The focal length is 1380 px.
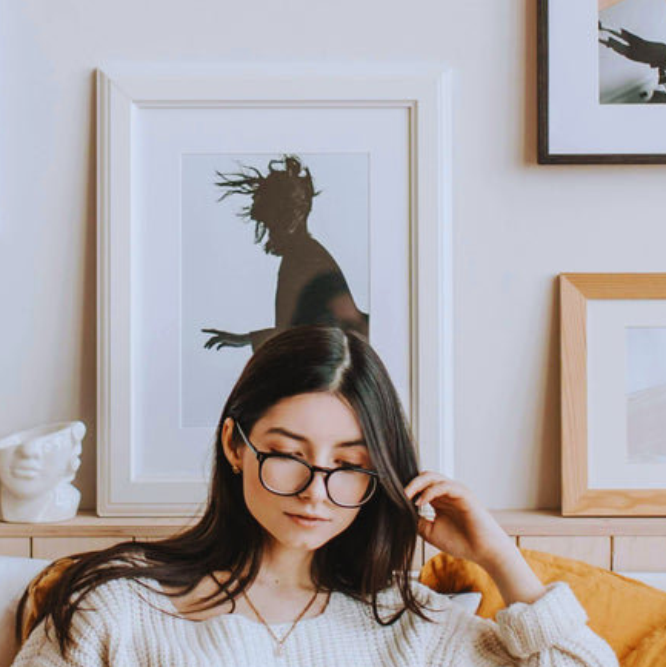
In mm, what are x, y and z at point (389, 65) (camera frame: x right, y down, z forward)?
(81, -383, 1948)

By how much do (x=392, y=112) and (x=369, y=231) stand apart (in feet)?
0.56

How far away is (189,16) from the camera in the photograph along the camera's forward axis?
6.36 ft

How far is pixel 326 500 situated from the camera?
1571 millimetres

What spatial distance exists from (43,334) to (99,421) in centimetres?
16

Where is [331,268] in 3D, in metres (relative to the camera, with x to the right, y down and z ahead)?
(0.00, -0.09, 1.95)

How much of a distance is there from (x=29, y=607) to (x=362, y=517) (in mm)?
432

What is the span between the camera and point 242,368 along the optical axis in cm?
196

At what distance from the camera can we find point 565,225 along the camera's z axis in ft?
6.49

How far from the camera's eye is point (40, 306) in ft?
6.48

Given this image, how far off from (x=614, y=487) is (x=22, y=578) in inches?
32.0

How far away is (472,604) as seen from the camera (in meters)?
1.76

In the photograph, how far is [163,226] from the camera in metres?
1.95

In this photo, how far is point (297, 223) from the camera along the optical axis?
6.39ft

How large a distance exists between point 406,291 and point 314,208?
0.18 m

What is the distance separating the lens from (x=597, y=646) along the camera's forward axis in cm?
165

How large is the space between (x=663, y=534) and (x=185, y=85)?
2.97 ft

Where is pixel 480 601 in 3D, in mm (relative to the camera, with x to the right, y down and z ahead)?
(186, 335, 1770)
